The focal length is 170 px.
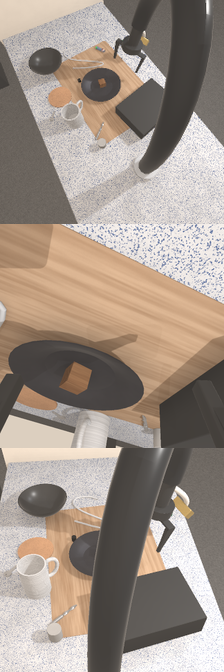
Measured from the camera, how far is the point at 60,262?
12.6cm

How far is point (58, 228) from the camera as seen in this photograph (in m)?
0.11

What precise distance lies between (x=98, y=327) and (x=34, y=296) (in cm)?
6.5

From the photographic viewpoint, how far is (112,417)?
0.37 metres

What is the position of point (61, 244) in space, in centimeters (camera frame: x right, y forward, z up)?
(-3.5, 11.6, 6.3)

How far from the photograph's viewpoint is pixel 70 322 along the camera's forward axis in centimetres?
17.0

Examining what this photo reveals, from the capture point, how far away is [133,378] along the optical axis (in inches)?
7.75

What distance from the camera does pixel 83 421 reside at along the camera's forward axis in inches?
12.26

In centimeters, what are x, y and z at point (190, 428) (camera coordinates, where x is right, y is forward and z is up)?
(8.9, 19.2, -10.5)

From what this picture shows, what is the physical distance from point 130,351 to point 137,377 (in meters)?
0.03

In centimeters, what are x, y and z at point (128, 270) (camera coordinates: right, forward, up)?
(1.2, 12.2, 4.7)

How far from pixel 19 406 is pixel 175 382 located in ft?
1.26

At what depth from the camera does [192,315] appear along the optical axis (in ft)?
0.47

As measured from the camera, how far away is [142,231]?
0.10 m

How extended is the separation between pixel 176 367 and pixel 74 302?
0.447ft

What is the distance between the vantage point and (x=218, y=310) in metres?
0.14
